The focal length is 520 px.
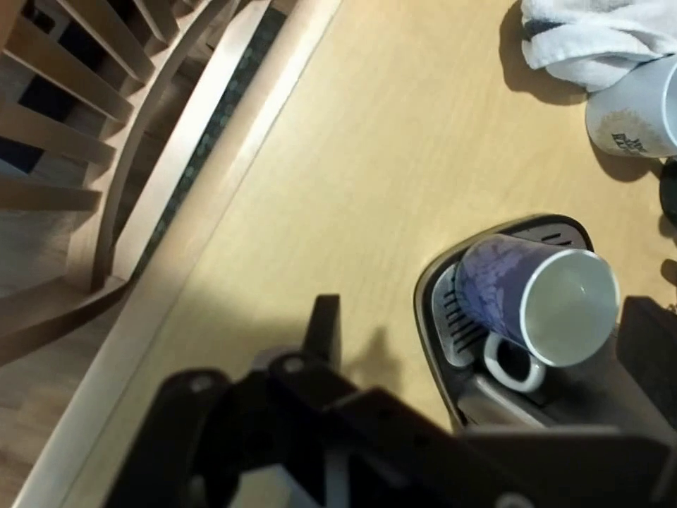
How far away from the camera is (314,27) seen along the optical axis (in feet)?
1.205

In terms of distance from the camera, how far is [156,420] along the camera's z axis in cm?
9.9

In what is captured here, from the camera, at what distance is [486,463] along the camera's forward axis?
7.5 centimetres

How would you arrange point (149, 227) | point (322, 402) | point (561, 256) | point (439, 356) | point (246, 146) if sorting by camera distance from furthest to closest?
point (149, 227) → point (439, 356) → point (246, 146) → point (561, 256) → point (322, 402)

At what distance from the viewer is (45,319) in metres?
0.451

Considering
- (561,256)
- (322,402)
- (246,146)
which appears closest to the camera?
(322,402)

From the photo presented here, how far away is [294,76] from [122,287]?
42.0 cm

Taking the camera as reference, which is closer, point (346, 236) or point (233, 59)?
point (346, 236)

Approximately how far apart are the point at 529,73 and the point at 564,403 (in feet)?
0.863

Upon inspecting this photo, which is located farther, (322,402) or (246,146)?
(246,146)

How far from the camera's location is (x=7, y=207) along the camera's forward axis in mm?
367

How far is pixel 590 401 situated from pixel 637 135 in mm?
215

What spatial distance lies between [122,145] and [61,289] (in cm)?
15.5

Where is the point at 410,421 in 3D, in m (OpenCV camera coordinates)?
(0.013, 0.029, 0.089)

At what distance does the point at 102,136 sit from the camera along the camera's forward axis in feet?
1.745

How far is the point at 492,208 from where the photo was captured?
0.426 meters

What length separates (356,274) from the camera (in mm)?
401

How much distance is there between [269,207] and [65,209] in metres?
0.207

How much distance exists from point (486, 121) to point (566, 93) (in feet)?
0.269

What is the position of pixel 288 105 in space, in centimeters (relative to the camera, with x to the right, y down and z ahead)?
(-3.4, -10.5, 37.0)

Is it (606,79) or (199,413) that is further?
(606,79)

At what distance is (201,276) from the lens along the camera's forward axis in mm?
370

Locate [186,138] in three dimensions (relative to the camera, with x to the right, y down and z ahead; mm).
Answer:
(-196, -150, 693)
